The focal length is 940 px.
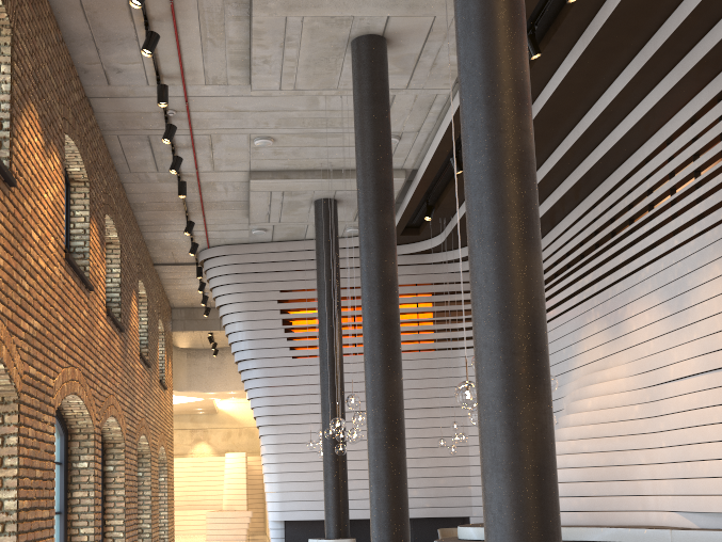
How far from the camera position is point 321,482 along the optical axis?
56.6ft

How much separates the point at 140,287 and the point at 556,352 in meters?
7.61

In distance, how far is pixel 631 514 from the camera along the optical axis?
11182mm

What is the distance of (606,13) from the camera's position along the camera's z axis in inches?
369

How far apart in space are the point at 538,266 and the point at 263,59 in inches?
242

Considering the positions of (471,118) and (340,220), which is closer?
(471,118)

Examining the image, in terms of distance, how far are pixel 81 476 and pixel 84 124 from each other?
414cm

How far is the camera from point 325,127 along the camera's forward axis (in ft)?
41.2

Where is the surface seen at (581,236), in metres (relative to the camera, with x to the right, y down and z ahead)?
(3.15, -0.48, 13.85)

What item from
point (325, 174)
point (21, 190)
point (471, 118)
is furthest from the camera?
point (325, 174)

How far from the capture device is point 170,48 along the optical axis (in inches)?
401

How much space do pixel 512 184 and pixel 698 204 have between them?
19.5ft

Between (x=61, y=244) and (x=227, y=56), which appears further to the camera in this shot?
(x=227, y=56)

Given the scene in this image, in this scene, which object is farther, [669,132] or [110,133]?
[110,133]

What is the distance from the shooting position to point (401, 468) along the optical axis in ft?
29.2

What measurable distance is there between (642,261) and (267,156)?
5291 millimetres

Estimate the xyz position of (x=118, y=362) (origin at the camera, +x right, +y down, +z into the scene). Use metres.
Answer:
(-3.48, 1.30, 13.26)

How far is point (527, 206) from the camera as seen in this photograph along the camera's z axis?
4910mm

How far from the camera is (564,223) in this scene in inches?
575

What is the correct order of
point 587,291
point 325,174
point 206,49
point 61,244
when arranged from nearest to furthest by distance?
1. point 61,244
2. point 206,49
3. point 587,291
4. point 325,174

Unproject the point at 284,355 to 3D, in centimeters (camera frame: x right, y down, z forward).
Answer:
(-145, 160, 1763)

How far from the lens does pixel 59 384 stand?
887 cm

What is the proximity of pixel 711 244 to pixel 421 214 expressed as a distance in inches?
280
